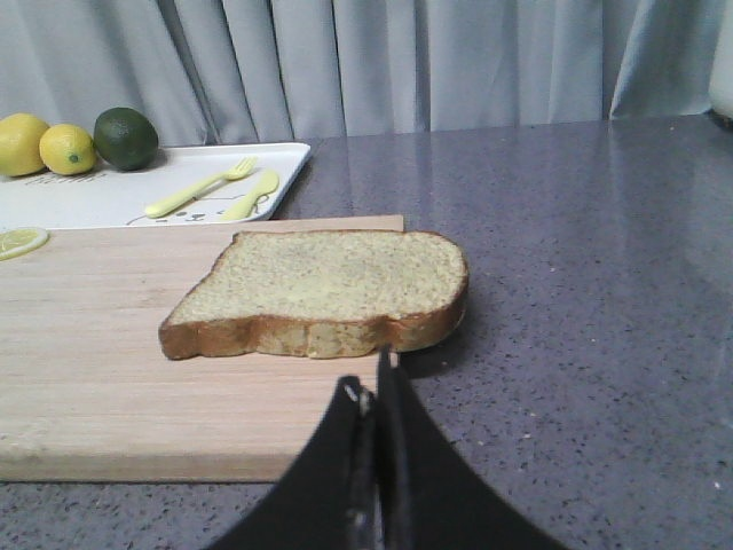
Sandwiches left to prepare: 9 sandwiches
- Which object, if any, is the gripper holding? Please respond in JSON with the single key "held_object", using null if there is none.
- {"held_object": null}
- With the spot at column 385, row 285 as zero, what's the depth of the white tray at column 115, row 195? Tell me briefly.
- 289 mm behind.
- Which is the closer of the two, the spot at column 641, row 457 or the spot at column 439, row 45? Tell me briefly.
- The spot at column 641, row 457.
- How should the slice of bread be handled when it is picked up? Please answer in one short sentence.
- It should be grasped gently by the crust so that the soft interior is not crushed or torn.
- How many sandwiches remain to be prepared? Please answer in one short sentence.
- There are 9 sandwiches left to prepare.
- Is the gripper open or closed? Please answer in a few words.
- It appears closed.
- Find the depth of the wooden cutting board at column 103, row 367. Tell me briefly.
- Its depth is about 264 mm.
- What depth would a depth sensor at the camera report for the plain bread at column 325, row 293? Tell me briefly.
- Roughly 274 mm.
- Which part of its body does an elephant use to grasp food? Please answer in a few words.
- Its trunk.
